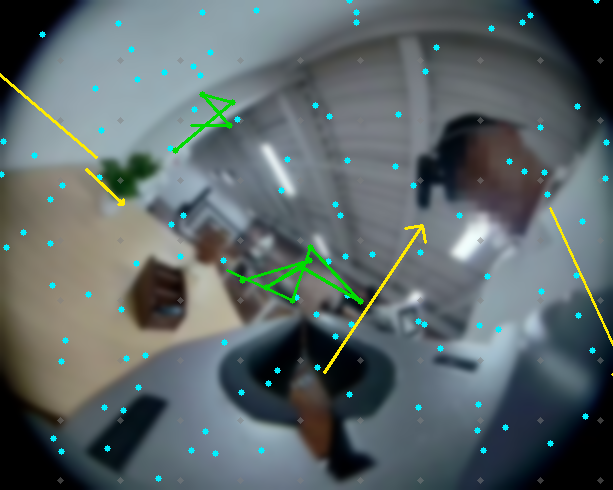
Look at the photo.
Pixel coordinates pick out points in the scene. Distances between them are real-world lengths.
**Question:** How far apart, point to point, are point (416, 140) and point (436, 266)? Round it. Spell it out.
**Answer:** Two hundred thirty-eight centimetres

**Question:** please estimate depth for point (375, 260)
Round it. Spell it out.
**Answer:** Three hundred fifty centimetres

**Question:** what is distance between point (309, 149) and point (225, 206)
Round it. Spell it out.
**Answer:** Three hundred centimetres

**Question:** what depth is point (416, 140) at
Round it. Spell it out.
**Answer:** Ninety-four centimetres

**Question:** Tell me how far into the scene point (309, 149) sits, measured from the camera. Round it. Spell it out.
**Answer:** One hundred eighty-six centimetres

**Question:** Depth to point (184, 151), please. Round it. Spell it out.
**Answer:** One hundred seventeen centimetres

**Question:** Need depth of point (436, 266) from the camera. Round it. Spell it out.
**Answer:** Two hundred nineteen centimetres

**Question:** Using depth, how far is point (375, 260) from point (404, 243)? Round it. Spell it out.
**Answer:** One hundred forty-two centimetres

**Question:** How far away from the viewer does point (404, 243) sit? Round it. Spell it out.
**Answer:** Two hundred fifteen centimetres

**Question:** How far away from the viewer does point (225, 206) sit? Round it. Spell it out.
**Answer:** Three hundred seventy-one centimetres

